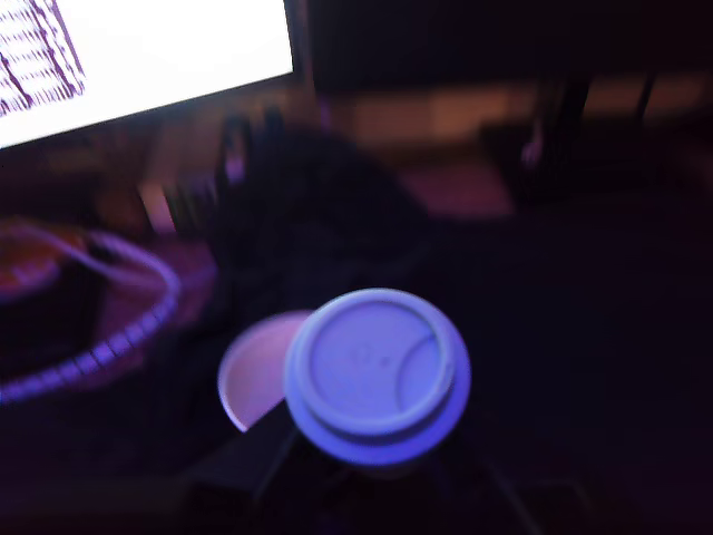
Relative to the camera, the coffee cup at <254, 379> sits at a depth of 0.259 m.
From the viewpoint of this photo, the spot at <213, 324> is 0.303 m away.
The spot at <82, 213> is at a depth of 0.443 m.
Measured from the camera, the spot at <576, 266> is 0.399 m away.
